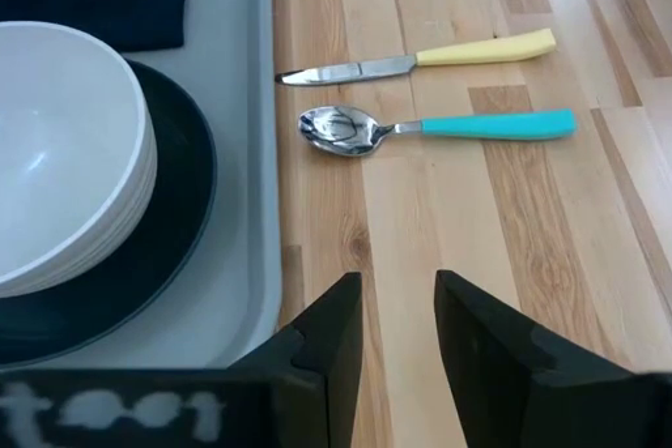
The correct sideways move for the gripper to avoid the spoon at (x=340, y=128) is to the right.
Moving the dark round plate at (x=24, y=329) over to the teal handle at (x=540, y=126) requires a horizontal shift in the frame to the right.
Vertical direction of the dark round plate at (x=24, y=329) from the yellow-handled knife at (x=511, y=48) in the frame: down
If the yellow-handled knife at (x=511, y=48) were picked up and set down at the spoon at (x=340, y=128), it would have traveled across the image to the left.
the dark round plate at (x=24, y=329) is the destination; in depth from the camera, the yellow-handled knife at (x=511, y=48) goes closer
